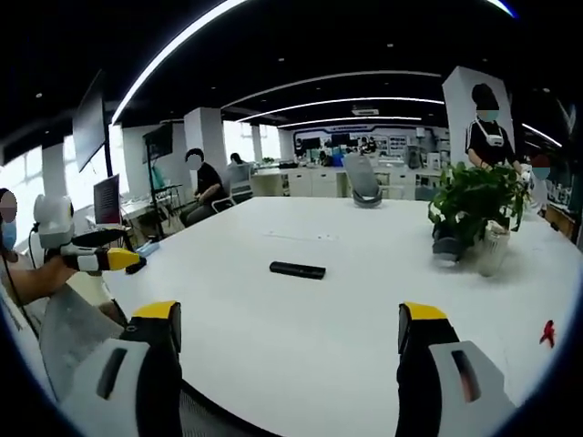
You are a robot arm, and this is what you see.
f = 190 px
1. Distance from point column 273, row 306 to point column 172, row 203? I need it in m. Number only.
2.46
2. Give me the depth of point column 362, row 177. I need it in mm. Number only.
1487
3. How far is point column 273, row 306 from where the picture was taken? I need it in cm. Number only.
38
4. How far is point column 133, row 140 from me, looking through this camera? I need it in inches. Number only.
102
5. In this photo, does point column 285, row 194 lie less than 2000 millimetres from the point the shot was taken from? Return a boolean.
false
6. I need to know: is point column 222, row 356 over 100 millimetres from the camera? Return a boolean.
true
